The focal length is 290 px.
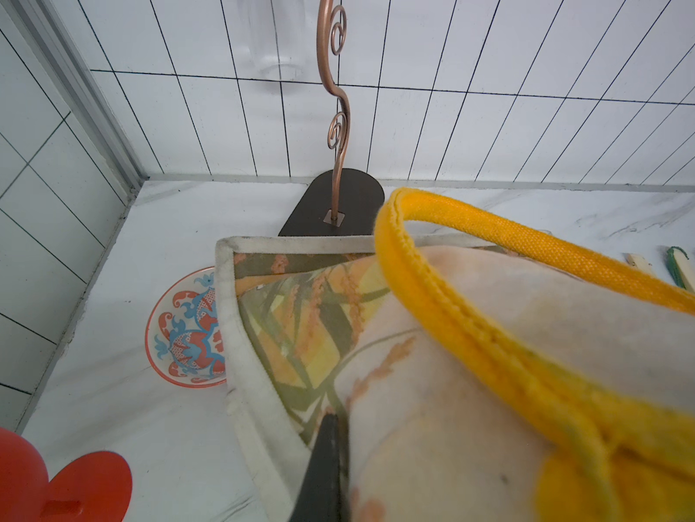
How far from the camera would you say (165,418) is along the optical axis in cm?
27.9

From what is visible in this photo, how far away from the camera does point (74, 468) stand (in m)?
0.251

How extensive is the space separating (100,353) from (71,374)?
0.028 m

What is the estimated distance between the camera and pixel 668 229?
491 millimetres

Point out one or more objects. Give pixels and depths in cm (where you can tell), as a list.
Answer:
- tote bag (501, 351)
- patterned plate (184, 330): 29.9 cm

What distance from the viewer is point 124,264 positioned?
1.209 feet

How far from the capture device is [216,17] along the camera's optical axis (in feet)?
1.099

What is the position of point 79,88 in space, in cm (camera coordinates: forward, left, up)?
(36.1, 33.3, 20.0)

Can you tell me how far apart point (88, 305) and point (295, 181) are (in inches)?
12.40

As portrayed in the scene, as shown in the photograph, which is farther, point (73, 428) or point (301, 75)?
point (301, 75)

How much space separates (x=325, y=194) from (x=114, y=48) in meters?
0.302

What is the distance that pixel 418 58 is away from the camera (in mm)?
378

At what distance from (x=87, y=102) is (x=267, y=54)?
242mm

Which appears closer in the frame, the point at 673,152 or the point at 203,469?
the point at 203,469

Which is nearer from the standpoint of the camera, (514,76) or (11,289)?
(11,289)

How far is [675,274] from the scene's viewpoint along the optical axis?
43.3cm

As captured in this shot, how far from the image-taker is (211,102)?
15.89 inches

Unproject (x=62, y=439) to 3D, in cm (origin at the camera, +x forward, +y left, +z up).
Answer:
(26.4, 26.1, -15.2)
